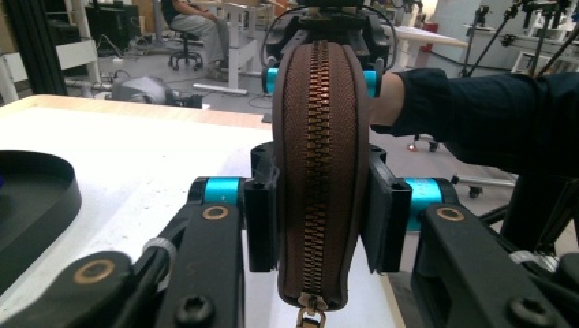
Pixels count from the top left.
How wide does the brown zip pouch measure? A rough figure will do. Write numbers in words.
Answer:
one inch
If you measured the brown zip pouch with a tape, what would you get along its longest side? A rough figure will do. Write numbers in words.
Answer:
three inches
